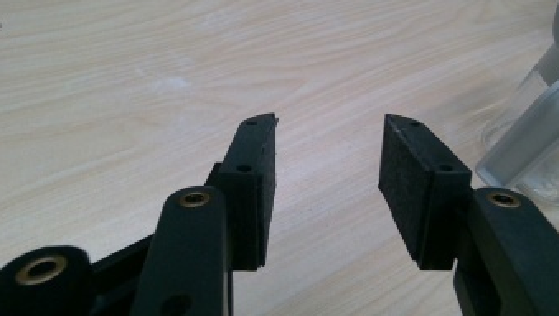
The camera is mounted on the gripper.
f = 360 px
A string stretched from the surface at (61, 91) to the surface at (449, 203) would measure 10.2 inches.
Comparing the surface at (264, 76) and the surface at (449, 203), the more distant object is the surface at (264, 76).
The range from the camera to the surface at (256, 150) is 3.5 inches.
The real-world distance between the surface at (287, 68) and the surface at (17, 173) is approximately 7.3 inches.
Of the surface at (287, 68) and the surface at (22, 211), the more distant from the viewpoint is the surface at (287, 68).
